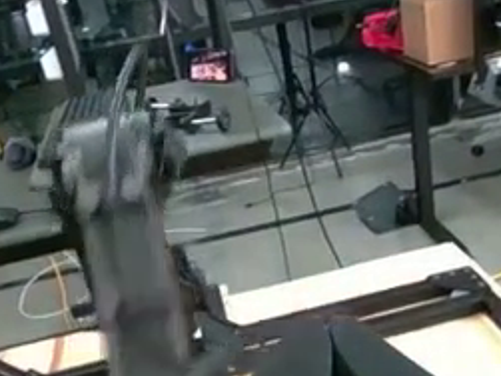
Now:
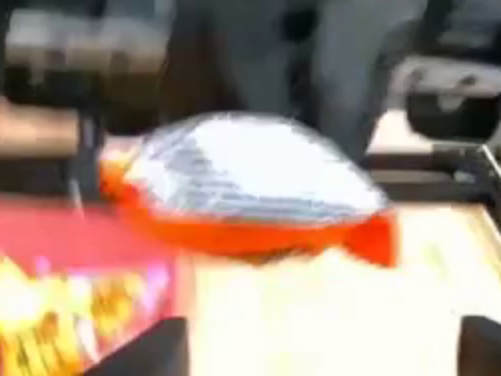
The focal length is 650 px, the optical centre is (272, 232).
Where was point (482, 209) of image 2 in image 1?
[482, 316]
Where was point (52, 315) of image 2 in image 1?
out of view
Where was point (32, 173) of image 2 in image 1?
out of view
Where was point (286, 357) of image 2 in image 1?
out of view
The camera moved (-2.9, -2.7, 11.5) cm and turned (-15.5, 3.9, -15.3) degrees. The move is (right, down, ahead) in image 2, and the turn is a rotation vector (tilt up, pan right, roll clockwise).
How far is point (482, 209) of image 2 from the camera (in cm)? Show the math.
Match in image 1: (482, 316)
Lens distortion: small
Without the rotation = (482, 316) rotated by (15.5, -3.9, 15.3) degrees = (427, 187)
Parallax in x = 427 − 482 = -55 px
Pixels from centre = 427 − 272 = 155 px
Depth = (focal length × move right − pixels from centre × move ahead) ÷ parallax = (650 × (-2.9) − 155 × 11.5) ÷ (-55) = (-1885 − 1782.5) ÷ (-55) = -3667.5 ÷ (-55) = 66.7 cm
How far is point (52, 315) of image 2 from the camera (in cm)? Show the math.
Match in image 1: out of view, so can't triangulate
Depth ≈ 47.6 cm
